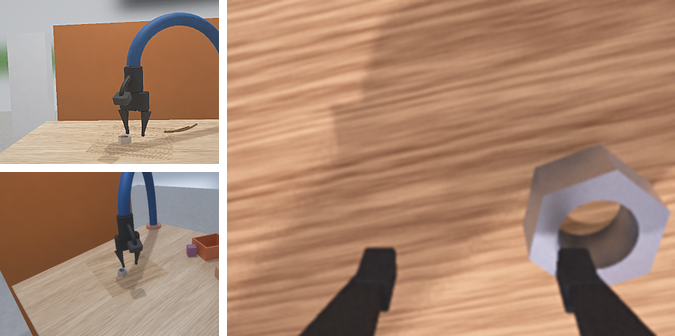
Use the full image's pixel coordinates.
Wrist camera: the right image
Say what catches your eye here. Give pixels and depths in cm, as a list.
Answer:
- nut [589,182]: 14.1 cm

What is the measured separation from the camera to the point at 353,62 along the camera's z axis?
0.492ft

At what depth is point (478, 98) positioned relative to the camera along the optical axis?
15.3cm

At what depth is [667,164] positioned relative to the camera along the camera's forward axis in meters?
0.160

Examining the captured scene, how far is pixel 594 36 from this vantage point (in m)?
0.144

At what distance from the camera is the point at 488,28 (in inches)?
5.68

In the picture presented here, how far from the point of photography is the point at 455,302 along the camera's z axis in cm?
18.6
